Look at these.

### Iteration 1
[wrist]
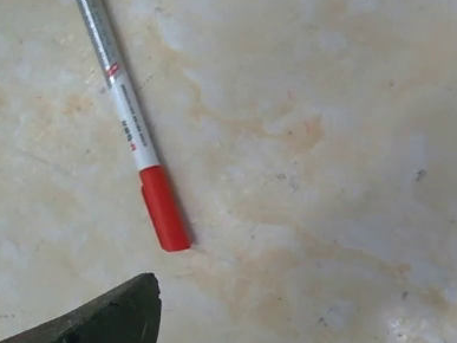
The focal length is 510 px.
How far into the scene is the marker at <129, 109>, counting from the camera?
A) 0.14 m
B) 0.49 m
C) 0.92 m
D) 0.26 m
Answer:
D
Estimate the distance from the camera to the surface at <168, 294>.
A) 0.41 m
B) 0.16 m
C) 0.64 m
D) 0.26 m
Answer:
D
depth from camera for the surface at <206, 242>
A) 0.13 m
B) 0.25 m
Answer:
B

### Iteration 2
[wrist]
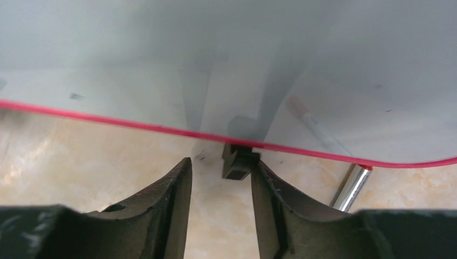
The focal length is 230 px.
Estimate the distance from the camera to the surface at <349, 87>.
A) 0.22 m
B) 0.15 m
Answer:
B
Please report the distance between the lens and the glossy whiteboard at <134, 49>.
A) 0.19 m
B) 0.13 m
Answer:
B

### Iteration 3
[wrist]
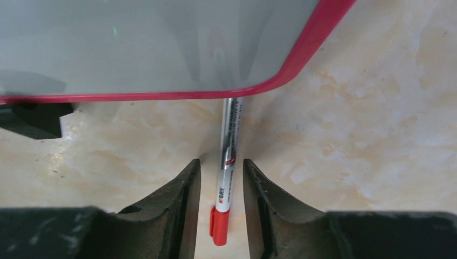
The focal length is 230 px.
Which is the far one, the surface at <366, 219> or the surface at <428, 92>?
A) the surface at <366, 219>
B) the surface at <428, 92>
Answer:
B
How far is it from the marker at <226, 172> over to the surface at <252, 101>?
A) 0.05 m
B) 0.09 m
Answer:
A
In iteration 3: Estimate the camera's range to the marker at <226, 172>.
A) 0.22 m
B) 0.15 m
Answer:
B
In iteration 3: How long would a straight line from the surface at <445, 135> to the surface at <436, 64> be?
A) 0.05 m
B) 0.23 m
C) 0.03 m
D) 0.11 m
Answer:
A

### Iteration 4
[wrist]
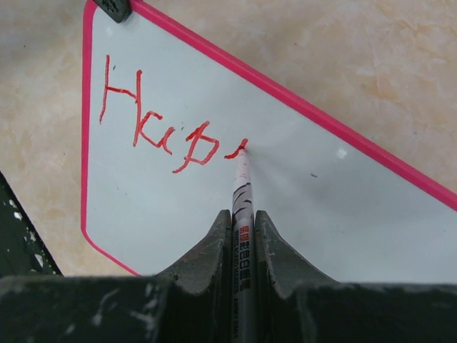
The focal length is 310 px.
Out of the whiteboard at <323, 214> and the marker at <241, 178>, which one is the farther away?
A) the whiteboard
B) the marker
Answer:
A
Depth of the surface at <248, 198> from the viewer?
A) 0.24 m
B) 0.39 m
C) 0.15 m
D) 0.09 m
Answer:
C
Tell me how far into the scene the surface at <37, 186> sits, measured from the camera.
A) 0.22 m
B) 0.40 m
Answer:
B
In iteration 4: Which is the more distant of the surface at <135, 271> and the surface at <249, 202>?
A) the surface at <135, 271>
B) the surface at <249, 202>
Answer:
A
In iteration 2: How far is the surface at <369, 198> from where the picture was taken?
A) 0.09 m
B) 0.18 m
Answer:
B
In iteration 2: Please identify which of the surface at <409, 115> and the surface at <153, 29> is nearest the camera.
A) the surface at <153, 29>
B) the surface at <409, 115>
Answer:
A
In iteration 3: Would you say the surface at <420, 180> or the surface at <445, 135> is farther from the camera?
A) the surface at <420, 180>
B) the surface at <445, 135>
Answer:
A
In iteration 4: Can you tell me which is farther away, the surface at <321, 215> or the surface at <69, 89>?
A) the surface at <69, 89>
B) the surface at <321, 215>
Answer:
A
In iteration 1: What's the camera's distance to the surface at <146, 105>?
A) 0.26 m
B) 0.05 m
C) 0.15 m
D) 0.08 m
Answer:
A
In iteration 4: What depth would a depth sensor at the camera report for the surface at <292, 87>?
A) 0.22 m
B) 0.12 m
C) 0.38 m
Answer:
C
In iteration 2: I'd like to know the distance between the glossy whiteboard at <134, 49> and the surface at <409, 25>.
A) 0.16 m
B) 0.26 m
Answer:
A
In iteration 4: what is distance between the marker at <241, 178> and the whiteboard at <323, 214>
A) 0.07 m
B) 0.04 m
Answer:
A
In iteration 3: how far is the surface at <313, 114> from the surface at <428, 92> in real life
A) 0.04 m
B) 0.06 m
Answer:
B
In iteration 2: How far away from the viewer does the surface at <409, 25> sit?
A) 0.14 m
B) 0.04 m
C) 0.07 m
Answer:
A
